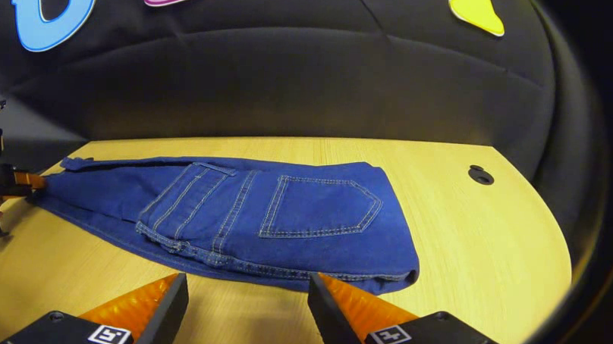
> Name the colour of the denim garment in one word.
Blue
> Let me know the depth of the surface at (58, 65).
26.9 centimetres
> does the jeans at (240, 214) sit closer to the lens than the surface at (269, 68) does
yes
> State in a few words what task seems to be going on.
Folding a pair of jeans
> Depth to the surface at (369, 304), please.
10.7 centimetres
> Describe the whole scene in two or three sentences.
A pair of blue denim pants lies folded lengthwise on a light wooden table, with a back pocket facing up. Two gripper fingers with orange parts and black-and-white markers show at the bottom edge, and a small dark object sits on the right side of the table. Behind the table is a black surface with parts of colourful shapes along the top.
